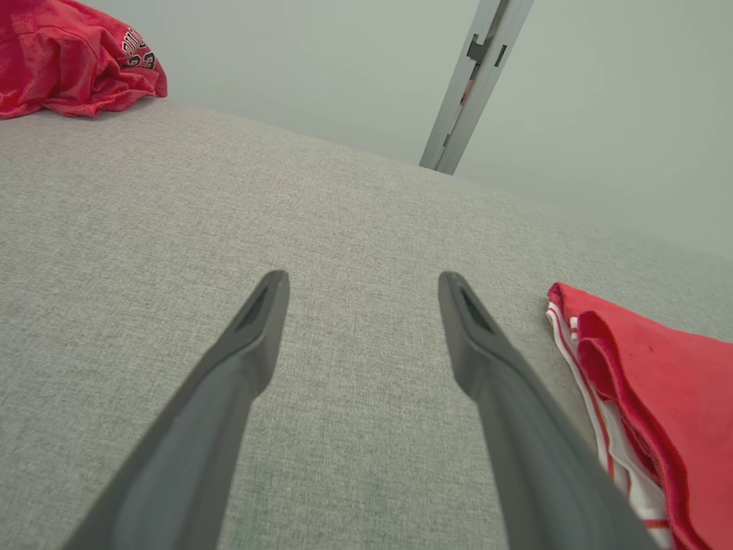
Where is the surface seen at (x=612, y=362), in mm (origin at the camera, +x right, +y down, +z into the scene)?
(136, 48, 209)

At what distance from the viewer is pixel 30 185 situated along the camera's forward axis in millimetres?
234

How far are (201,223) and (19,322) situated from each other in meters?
0.113

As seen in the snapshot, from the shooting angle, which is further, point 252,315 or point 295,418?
point 295,418

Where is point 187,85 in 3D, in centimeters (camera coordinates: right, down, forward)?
(-32.9, -35.0, 65.1)

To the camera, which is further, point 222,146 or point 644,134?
point 644,134

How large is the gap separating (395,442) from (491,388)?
119 mm

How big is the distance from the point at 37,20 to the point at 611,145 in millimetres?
884

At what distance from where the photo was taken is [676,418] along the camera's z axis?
197mm

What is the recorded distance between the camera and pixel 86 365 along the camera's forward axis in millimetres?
162

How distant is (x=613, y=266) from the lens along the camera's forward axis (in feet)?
1.191

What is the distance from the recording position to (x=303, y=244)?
0.258 metres

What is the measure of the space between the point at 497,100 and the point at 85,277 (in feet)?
2.311

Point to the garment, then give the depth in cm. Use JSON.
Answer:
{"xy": [703, 405], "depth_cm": 20.9}

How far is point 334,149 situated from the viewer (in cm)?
41.3

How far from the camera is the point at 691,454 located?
0.611 ft

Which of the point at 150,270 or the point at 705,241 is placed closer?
the point at 150,270

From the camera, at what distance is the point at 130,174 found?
0.883 feet
